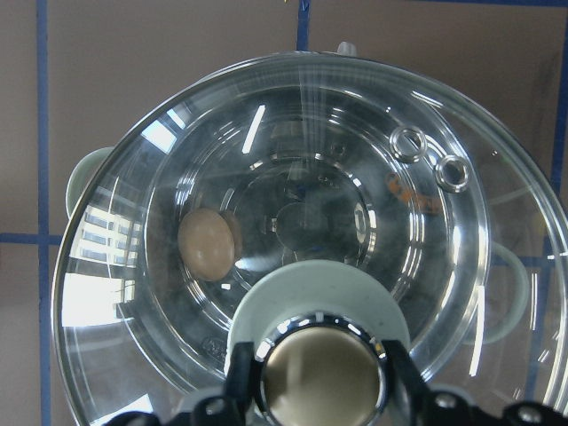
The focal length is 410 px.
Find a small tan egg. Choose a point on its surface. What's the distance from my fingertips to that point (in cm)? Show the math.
Where the fingertips would meet: at (317, 364), depth: about 16.0 cm
Small tan egg: at (206, 243), depth: about 30.0 cm
Forward = object depth - fingertip depth = 30.0 - 16.0 = 14.0 cm
Right of the fingertips: about -7.2 cm
Down from the fingertips: about -3.6 cm
Total distance = sqrt(forward^2 + right^2 + down^2) = sqrt(14.0^2 + (-7.2)^2 + (-3.6)^2) = 16.1 cm
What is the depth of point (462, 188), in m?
0.233
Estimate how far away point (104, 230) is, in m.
0.220
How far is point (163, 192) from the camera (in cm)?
25.8
